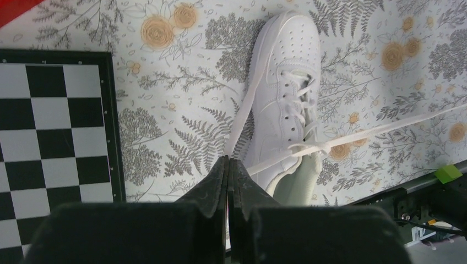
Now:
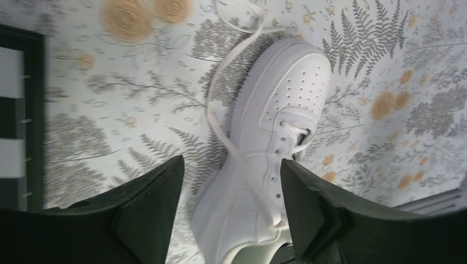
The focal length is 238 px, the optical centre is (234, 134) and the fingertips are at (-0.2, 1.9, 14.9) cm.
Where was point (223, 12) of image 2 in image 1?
[222, 11]
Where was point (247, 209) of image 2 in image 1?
[271, 148]
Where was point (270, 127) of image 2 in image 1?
[274, 80]
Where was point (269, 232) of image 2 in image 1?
[291, 159]
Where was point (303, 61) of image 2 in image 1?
[288, 23]
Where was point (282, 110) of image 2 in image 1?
[280, 64]
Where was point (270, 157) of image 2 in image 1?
[279, 102]
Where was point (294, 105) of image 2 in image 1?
[290, 57]
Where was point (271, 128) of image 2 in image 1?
[276, 80]
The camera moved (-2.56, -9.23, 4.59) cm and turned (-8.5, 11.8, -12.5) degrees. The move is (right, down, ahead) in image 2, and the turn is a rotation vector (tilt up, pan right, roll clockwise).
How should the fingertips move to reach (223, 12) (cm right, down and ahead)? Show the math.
Match in image 1: (222, 11)
Lens distortion: small
With the camera's turn undone = (222, 11) rotated by (8.5, -11.8, 12.5) degrees = (203, -46)
Parallax in y = -46 - 12 = -58 px
Pixels from centre = -46 - 134 = -180 px
Depth = (focal length * move down - pixels from centre * move ahead) / parallax = (238 * (-9.23) - (-180) * 4.59) / (-58) = (-2196.74 - (-826.2)) / (-58) = -1370.54 / (-58) = 23.6 cm
Right of the camera = (x - centre x) * depth / focal length = (223 - 234) * 23.6 / 238 = -1.1 cm
Down from the camera = (y - centre y) * depth / focal length = (12 - 134) * 23.6 / 238 = -12.1 cm
Offset = (right, down, depth) - fingertips = (-1.1, -12.1, 23.6) - (-0.2, 1.9, 14.9) = (-0.9, -14.0, 8.7) cm
Would closing now pinch that exact spot? no
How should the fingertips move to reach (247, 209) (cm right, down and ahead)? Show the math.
Match in image 1: (271, 148)
Lens distortion: small
With the camera's turn undone = (271, 148) rotated by (8.5, -11.8, 12.5) degrees = (222, 115)
Parallax in y = 115 - 209 = -94 px
Pixels from centre = 115 - 134 = -19 px
Depth = (focal length * move down - pixels from centre * move ahead) / parallax = (238 * (-9.23) - (-19) * 4.59) / (-94) = (-2196.74 - (-87.21)) / (-94) = -2109.53 / (-94) = 22.4 cm
Right of the camera = (x - centre x) * depth / focal length = (247 - 234) * 22.4 / 238 = 1.2 cm
Down from the camera = (y - centre y) * depth / focal length = (209 - 134) * 22.4 / 238 = 7.1 cm
Offset = (right, down, depth) - fingertips = (1.2, 7.1, 22.4) - (-0.2, 1.9, 14.9) = (1.4, 5.2, 7.5) cm
Would closing now pinch that exact spot? no
